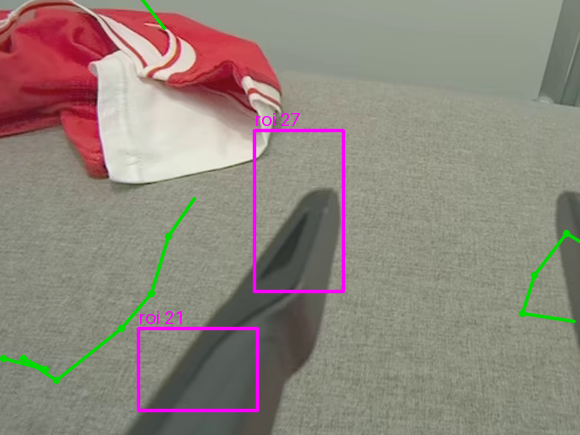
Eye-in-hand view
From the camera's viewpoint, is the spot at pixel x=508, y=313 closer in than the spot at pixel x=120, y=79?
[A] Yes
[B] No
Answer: [A] Yes
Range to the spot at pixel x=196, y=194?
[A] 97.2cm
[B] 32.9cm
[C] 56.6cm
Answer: [B] 32.9cm
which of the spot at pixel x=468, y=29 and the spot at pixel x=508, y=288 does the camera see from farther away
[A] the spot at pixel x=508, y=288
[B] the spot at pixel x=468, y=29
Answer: [B] the spot at pixel x=468, y=29
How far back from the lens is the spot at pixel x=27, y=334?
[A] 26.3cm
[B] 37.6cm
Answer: [A] 26.3cm
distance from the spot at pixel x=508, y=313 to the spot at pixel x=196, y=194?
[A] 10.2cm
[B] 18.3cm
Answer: [B] 18.3cm
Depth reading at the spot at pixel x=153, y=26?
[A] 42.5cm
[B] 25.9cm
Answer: [A] 42.5cm
